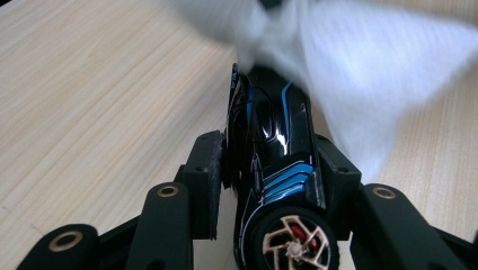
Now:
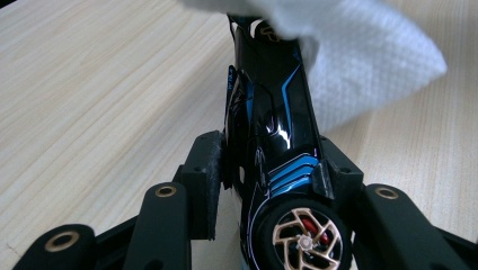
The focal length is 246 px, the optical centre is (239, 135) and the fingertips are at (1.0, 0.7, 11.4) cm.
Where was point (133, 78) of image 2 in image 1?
[141, 68]
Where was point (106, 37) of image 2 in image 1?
[113, 28]
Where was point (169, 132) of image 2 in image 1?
[171, 128]
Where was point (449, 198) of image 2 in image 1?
[444, 197]
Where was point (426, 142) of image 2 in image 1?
[424, 140]
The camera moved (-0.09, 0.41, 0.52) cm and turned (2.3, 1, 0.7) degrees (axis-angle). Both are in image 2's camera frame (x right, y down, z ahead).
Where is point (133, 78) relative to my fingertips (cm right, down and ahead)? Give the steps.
Match in image 1: (141, 68)
Lens distortion: small
With the camera's turn undone = (141, 68) rotated by (-2.3, -1, -0.7) degrees = (136, 79)
Shift in x = 136 - 133 = 3 px, too small to triangulate
Depth ≈ 19.9 cm
Right of the camera = (x - centre x) * depth / focal length = (133 - 239) * 19.9 / 246 = -8.6 cm
Down from the camera = (y - centre y) * depth / focal length = (78 - 135) * 19.9 / 246 = -4.6 cm
From the fingertips = (right, down, depth) - fingertips = (-8.6, -4.6, 19.9) - (1.0, 0.7, 11.4) = (-9.6, -5.3, 8.5) cm
Would the fingertips close on that exact spot? no
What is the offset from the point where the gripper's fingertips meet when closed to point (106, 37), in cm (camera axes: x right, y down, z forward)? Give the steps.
Match in image 1: (113, 28)
Lens distortion: small
With the camera's turn undone = (113, 28) rotated by (-2.3, -1, -0.7) degrees = (108, 40)
Shift in y = 40 - 37 = 3 px, too small to triangulate
Depth ≈ 23.6 cm
Right of the camera ≈ -12.9 cm
Down from the camera ≈ -9.5 cm
From the fingertips = (right, down, depth) - fingertips = (-12.9, -9.5, 23.6) - (1.0, 0.7, 11.4) = (-13.9, -10.2, 12.2) cm
Would the fingertips close on that exact spot? no
